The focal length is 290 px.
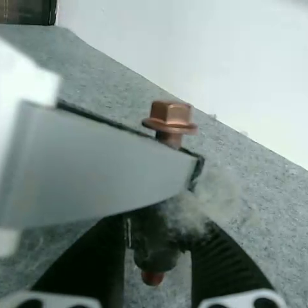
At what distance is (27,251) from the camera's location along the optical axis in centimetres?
22.0

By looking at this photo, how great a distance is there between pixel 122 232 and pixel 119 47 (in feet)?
1.78

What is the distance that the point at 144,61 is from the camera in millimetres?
563

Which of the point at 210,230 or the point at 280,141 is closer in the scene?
the point at 210,230

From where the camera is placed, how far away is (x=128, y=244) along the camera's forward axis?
11.3 centimetres

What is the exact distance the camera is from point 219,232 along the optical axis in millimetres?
106

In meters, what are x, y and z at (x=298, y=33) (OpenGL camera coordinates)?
(0.196, 0.164, -0.380)

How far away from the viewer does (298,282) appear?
255 millimetres

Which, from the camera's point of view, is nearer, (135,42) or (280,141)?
(280,141)

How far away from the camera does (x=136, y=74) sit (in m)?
0.58

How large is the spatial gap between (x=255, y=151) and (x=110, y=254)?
1.280 feet

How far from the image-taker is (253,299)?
0.239 feet

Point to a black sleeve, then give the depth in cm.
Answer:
[155,247], 11.1 cm

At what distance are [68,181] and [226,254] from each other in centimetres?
5.8

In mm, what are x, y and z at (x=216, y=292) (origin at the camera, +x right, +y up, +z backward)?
(17, -38, -79)

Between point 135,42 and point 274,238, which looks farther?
point 135,42

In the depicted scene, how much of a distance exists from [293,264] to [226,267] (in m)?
0.23

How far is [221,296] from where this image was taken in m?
0.08

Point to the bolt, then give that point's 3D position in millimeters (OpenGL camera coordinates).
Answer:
(169, 118), at (5, 12, -96)
